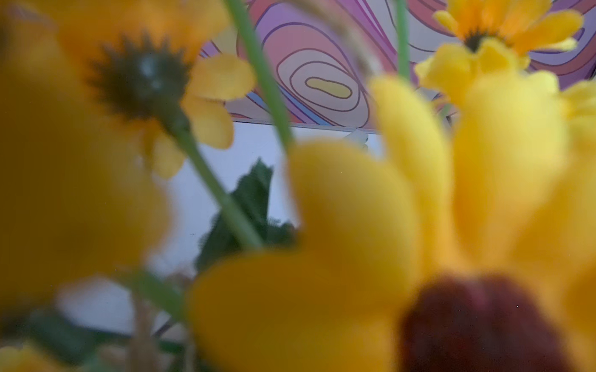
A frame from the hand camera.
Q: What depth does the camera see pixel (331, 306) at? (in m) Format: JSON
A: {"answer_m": 0.047}
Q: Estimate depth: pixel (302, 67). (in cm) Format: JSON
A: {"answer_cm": 53.1}
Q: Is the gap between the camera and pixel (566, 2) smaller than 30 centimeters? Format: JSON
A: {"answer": false}
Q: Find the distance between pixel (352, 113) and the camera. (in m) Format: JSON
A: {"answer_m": 0.581}
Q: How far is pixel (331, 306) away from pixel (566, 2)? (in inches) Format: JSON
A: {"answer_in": 24.4}
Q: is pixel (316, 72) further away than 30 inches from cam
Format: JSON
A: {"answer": false}
